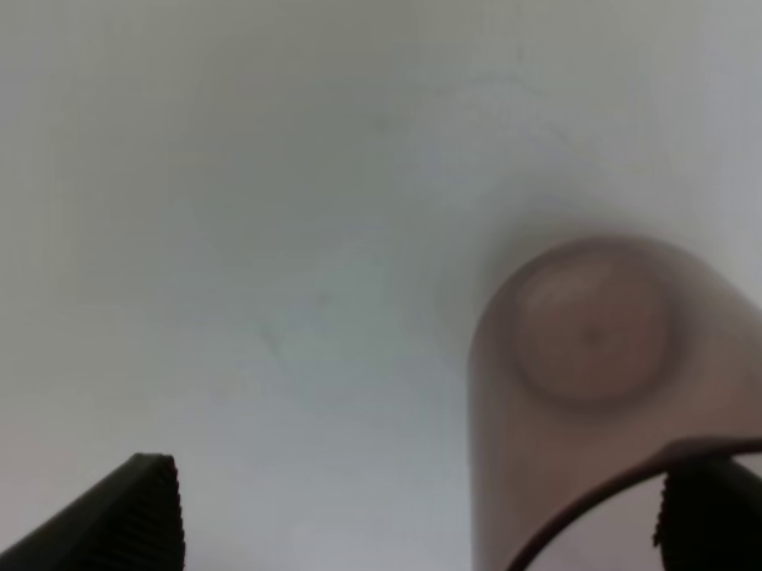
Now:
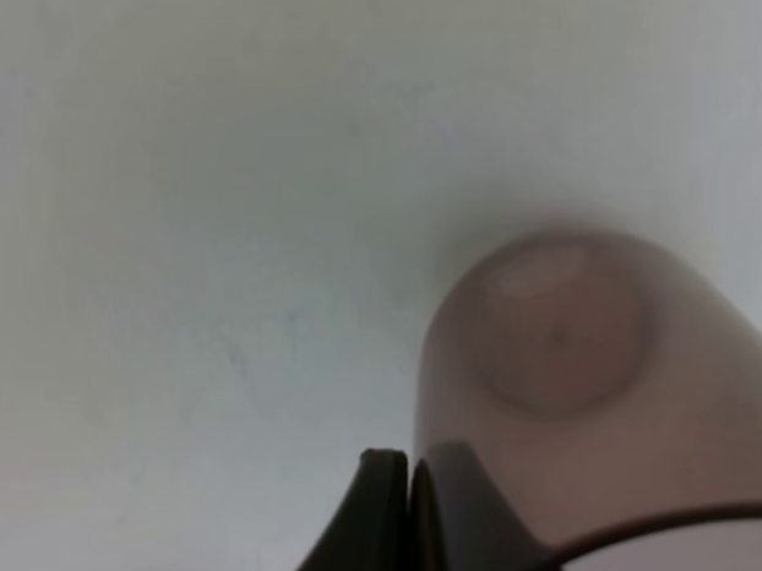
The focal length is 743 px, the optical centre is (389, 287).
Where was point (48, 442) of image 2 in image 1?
[92, 420]
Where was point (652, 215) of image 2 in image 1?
[656, 209]
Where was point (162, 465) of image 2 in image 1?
[198, 442]
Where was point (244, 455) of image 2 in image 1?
[274, 433]
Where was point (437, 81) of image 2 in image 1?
[461, 85]
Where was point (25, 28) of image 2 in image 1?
[89, 34]
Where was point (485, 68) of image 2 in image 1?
[504, 73]
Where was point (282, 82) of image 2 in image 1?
[320, 85]
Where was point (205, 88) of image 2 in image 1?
[250, 90]
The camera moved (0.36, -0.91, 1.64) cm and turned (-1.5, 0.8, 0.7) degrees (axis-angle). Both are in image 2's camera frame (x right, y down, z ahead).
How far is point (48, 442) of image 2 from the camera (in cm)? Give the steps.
Same point in image 1: (92, 420)
Lens distortion: small
With the camera's turn undone = (92, 420) rotated by (1.5, -0.8, -0.7) degrees = (83, 404)
Shift in y = 404 - 442 = -38 px
Pixels from centre = 404 - 287 = 117 px
Depth = (focal length * move down - pixels from centre * move ahead) / shift = (743 * (-0.91) - 117 * 1.64) / (-38) = (-676.13 - 191.88) / (-38) = -868.01 / (-38) = 22.8 cm
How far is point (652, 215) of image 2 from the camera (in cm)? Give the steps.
Same point in image 1: (656, 209)
Lens distortion: small
With the camera's turn undone = (656, 209) rotated by (1.5, -0.8, -0.7) degrees = (644, 187)
Shift in y = 187 - 215 = -28 px
Pixels from centre = 187 - 287 = -100 px
Depth = (focal length * move down - pixels from centre * move ahead) / shift = (743 * (-0.91) - (-100) * 1.64) / (-28) = (-676.13 - (-164)) / (-28) = -512.13 / (-28) = 18.3 cm
